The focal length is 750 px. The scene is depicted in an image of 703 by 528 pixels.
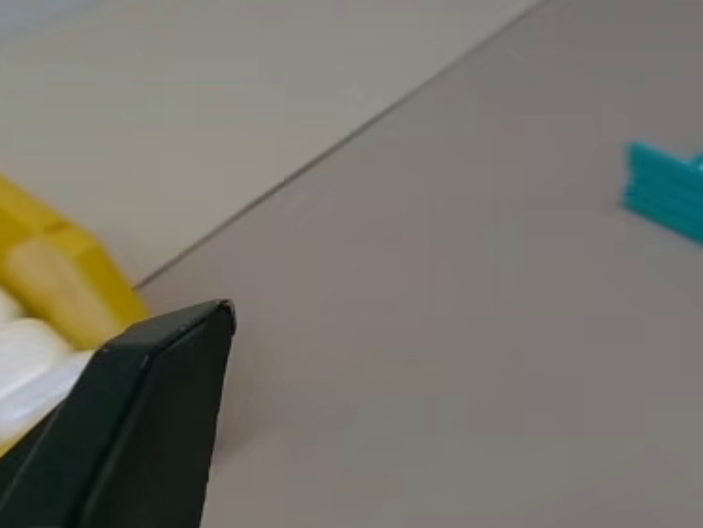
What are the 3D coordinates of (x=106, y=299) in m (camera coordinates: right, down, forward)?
(-0.073, 0.011, 0.225)

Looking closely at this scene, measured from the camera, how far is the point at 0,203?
254 mm

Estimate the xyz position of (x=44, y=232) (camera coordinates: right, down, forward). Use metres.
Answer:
(-0.094, -0.010, 0.235)

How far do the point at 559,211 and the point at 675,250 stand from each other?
5.6cm

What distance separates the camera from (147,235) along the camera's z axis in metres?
0.37

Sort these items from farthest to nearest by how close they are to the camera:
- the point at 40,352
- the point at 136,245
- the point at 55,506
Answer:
1. the point at 136,245
2. the point at 40,352
3. the point at 55,506

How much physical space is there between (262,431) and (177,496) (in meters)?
0.18

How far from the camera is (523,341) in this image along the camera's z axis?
27.0cm

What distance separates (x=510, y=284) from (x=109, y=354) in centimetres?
23.6

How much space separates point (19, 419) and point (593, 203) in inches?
9.74

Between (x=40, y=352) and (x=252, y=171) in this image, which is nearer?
(x=40, y=352)

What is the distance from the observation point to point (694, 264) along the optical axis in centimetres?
28.8

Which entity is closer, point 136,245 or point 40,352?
point 40,352

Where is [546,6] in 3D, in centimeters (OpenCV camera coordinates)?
(14.5, -19.2, 54.6)

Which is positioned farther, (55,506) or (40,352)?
(40,352)

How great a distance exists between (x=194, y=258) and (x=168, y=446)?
0.28 metres

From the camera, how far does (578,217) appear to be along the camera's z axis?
1.072 feet

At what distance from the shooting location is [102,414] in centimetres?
7.0

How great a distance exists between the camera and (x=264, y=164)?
410 millimetres

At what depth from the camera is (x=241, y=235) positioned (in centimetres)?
35.6

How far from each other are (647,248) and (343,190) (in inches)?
5.96

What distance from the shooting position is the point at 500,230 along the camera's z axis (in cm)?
32.8

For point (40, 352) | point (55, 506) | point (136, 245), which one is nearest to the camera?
point (55, 506)
